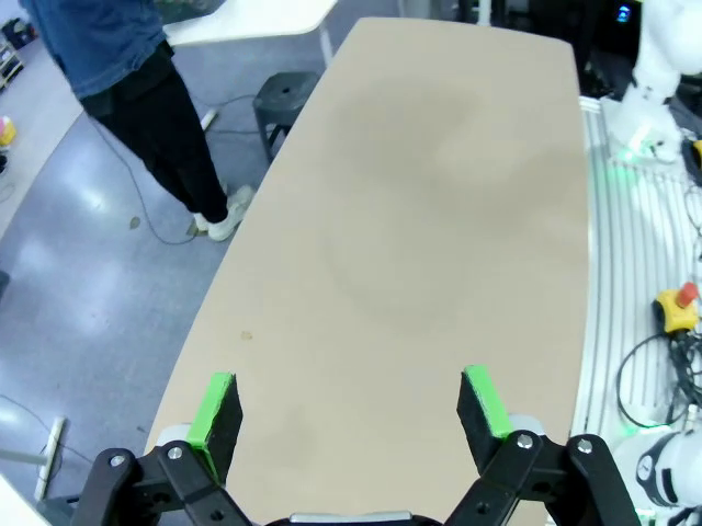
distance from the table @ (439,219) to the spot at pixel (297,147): 33 cm
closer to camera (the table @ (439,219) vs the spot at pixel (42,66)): The table @ (439,219)
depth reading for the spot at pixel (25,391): 160 cm
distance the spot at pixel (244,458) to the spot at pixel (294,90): 151 cm
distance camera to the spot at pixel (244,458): 51 cm
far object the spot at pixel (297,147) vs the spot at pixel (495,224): The spot at pixel (297,147)
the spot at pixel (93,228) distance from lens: 203 cm
